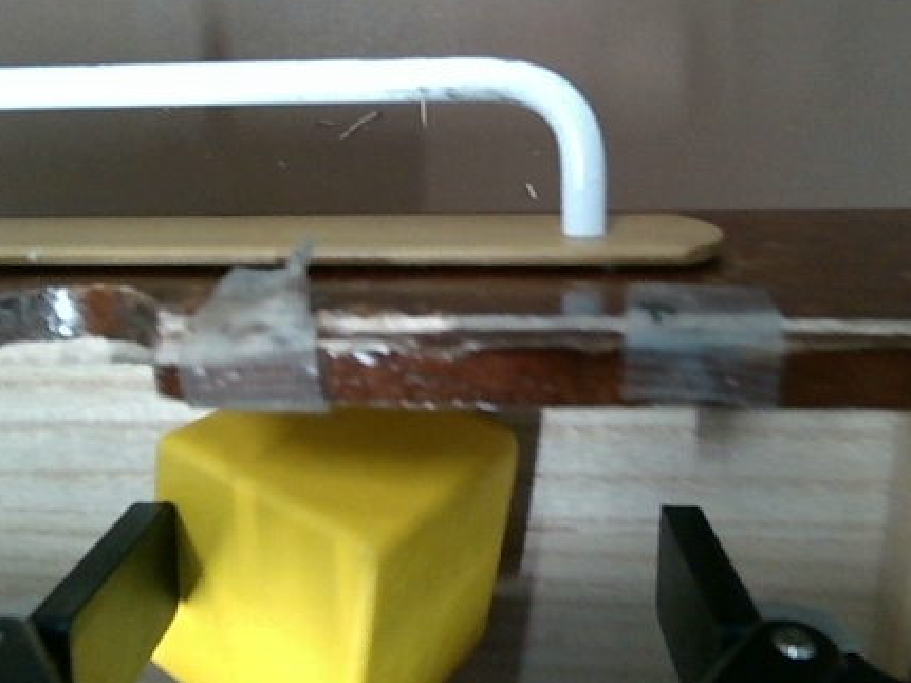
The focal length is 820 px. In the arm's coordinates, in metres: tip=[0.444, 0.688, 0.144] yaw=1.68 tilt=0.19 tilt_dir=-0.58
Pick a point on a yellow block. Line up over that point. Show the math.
Yellow block: pixel (339, 574)
Where the gripper would land: (426, 525)
Offset right in the image ≈ -0.008 m
Offset up in the image ≈ 0.014 m, after correcting for the viewing angle (in raw pixels, the point is below the landing spot)
Image right, in the arm's axes = (cos(yaw), sin(yaw)) = (cos(1.68), sin(1.68)) = (-0.109, 0.994)
Image up, in the arm's axes = (-sin(yaw), cos(yaw)) = (-0.994, -0.109)
Move = offset right · image right + offset up · image up = -0.008 · (-0.109, 0.994) + 0.014 · (-0.994, -0.109) = (-0.013, -0.009) m
Target = tip + move = (0.444, 0.688) + (-0.013, -0.009) = (0.431, 0.679) m
Length of the move = √((-0.013)² + (-0.009)²) = 0.016 m
Already lined up (within 0.02 m)? 0.016 < 0.02, so yes
